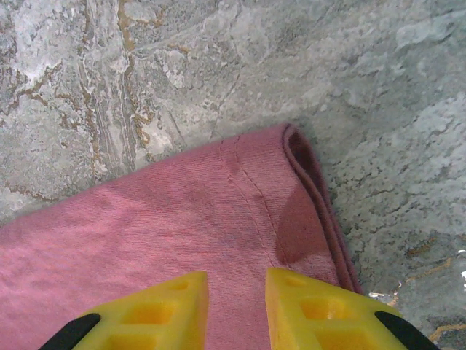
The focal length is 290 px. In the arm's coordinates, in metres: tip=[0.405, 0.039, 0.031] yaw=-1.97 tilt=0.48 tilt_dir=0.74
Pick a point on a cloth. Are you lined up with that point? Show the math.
Cloth: pixel (231, 208)
Where the gripper would land: (248, 267)
Error right in the image: about -0.004 m
Error up in the image: about 0.023 m
Image right, in the arm's axes = (cos(yaw), sin(yaw)) = (cos(-1.97), sin(-1.97)) = (-0.389, -0.921)
Image up, in the arm's axes = (-sin(yaw), cos(yaw)) = (0.921, -0.389)
Move = error right * image right + error up * image up = -0.004 * (-0.389, -0.921) + 0.023 * (0.921, -0.389) = (0.023, -0.005) m
Goal = tip + move = (0.405, 0.039) + (0.023, -0.005) = (0.428, 0.034) m
Distance to move = sqrt(0.023^2 + (-0.005)^2) = 0.024 m
Lined up (within 0.02 m)? 0.024 >= 0.02, so no
